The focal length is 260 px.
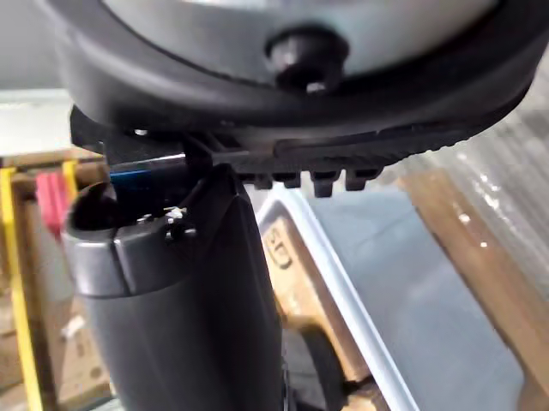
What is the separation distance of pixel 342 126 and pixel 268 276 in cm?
5.2

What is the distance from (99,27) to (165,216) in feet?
0.123

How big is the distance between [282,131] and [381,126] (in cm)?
2.4

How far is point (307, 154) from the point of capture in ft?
0.256

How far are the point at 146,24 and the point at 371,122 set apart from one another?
0.166ft

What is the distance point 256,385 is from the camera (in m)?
0.075

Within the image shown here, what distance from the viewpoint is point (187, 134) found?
0.206 ft

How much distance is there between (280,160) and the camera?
0.270 ft

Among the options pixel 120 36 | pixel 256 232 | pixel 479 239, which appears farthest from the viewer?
pixel 479 239

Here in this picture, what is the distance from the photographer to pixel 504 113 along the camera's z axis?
70 mm

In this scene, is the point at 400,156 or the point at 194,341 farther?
the point at 400,156

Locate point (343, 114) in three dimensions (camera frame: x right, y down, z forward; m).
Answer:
(0.015, -0.023, 0.062)

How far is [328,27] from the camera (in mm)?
48

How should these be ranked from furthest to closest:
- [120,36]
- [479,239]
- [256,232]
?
[479,239]
[256,232]
[120,36]

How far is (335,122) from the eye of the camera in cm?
6.3

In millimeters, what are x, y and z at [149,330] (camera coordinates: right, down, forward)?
(-27, 25, 53)

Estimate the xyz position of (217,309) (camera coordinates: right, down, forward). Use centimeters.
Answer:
(-1.5, 2.3, 6.0)

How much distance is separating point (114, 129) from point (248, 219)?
41 mm

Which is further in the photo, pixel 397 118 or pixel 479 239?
pixel 479 239

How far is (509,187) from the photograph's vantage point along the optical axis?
58.5cm

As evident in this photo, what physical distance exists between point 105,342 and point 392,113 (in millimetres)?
82

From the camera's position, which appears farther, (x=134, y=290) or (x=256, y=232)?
(x=256, y=232)

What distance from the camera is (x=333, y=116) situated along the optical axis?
0.062 m
